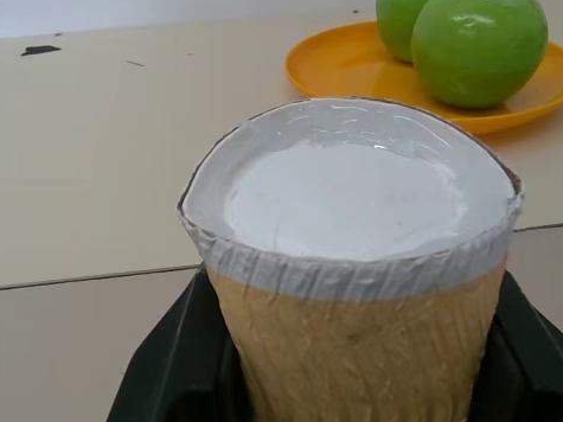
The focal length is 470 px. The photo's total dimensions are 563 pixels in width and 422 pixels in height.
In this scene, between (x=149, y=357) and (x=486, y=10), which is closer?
(x=149, y=357)

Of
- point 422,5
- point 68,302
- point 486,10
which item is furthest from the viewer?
point 422,5

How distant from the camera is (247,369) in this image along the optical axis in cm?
6.3

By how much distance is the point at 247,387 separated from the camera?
0.213ft

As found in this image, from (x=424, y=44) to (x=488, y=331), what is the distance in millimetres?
239

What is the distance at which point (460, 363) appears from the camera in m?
0.061

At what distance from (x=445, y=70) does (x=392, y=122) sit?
0.685ft

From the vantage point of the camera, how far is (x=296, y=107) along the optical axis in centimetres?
8.6

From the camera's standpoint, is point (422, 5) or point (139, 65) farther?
point (139, 65)

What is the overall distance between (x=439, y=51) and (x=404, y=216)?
229 millimetres

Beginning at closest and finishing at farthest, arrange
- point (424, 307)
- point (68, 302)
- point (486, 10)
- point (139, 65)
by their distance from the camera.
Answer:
point (424, 307) → point (68, 302) → point (486, 10) → point (139, 65)

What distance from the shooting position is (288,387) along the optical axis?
0.060 meters

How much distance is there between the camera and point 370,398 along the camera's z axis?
58mm

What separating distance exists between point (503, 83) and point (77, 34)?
1.540ft

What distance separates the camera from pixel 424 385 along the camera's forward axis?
0.194ft

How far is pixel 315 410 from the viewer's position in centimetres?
6.0

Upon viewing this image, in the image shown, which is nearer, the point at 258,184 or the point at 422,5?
the point at 258,184

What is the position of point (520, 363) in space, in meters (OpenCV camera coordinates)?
(0.031, 0.020, 0.059)

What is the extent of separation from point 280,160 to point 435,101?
0.248 m

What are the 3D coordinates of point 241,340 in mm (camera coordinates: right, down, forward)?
(-5, 17, 62)

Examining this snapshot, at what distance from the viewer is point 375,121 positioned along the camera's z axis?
82mm

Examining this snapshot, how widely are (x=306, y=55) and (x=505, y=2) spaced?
0.511ft

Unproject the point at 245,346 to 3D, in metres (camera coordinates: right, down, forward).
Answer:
(-0.005, 0.018, 0.062)
